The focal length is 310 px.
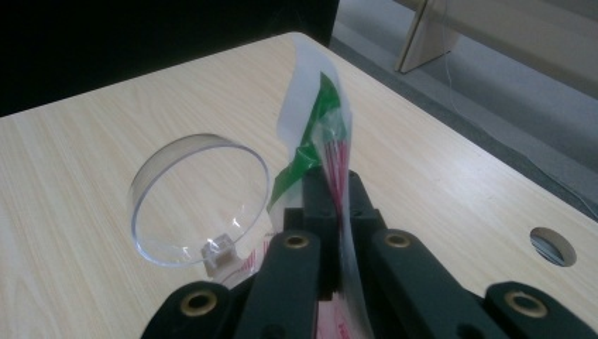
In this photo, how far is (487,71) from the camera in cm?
191.7

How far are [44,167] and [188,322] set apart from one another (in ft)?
1.317

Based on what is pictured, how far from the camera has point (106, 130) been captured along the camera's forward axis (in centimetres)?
39.2

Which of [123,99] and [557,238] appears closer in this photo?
[557,238]

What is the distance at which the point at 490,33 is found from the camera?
54.15 inches

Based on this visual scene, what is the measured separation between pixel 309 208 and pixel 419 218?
12.12 inches

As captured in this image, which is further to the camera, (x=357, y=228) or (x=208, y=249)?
(x=208, y=249)

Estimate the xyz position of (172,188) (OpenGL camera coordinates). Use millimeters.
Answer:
(-142, -21, -345)

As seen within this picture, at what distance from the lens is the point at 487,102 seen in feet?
5.545

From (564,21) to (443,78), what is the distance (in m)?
0.637

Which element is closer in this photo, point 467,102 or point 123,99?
point 123,99

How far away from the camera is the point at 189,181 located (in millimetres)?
354

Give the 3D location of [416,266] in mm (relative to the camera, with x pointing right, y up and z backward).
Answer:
(24, -19, -61)

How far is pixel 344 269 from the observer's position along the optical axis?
0.079 metres

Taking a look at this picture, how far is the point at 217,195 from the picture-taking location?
1.137 ft

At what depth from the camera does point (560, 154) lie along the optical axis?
1482 millimetres

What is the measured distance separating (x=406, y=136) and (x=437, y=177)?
0.079 m

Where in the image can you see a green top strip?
(310, 151)
